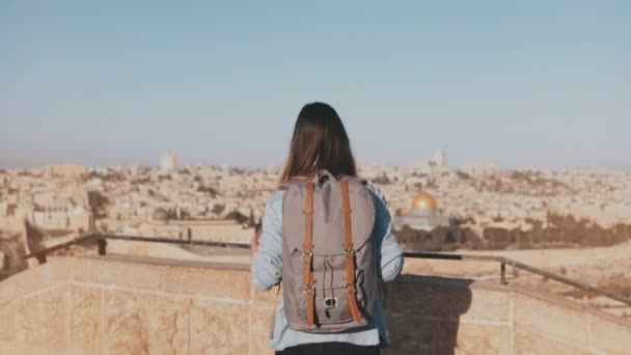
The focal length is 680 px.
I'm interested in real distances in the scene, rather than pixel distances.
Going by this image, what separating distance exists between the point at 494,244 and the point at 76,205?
4528cm

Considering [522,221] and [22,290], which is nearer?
[22,290]

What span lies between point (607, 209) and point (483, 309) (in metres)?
76.5

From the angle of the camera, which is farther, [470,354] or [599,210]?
[599,210]

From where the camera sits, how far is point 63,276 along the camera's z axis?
4.16 m

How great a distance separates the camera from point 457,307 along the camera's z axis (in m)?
3.16

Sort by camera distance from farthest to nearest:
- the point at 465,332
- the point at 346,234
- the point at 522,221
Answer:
1. the point at 522,221
2. the point at 465,332
3. the point at 346,234

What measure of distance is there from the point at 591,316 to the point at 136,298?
2440 mm

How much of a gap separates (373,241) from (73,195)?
8295 cm

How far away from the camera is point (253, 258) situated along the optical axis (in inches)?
82.9

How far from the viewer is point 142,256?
4.34 metres

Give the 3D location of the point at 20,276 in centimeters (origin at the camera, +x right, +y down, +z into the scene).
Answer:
(-186, 63, 429)

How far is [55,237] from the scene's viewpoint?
51.4 metres

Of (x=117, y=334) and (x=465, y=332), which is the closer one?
(x=465, y=332)

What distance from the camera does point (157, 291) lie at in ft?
12.7

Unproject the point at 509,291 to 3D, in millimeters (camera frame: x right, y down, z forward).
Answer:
(868, 510, 3053)

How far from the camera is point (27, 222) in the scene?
51.8 m

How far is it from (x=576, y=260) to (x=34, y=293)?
47.1 meters

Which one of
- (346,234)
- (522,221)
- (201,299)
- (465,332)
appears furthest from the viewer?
(522,221)

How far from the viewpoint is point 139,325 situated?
3920 millimetres

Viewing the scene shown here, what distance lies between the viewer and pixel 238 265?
373 cm

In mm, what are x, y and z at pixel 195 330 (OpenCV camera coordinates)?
(-660, 842, 3744)

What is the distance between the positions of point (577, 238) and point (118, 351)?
61067 mm
